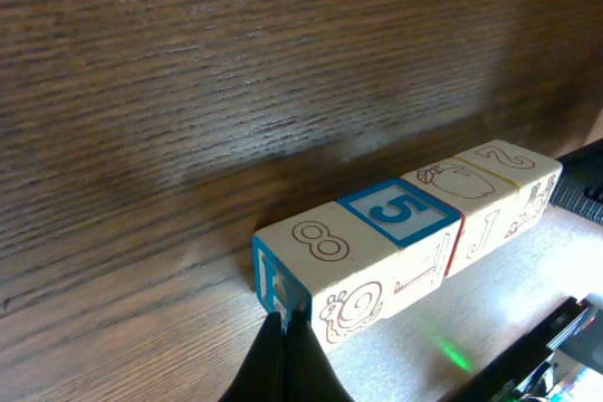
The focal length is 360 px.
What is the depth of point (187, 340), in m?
0.117
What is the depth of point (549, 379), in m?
0.420
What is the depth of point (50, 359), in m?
0.092
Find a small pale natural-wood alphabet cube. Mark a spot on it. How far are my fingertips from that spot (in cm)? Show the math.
Where the fingertips would meet: at (285, 330), depth ~ 9.5 cm
Small pale natural-wood alphabet cube: at (460, 184), depth ~ 12.9 cm
Forward = object depth - fingertip depth = 12.9 - 9.5 = 3.4 cm
Right of the fingertips ~ 6.2 cm
Down from the fingertips ~ -4.0 cm
Straight-line distance = sqrt(forward**2 + right**2 + down**2) = sqrt(3.4**2 + 6.2**2 + (-4.0)**2) = 8.1 cm
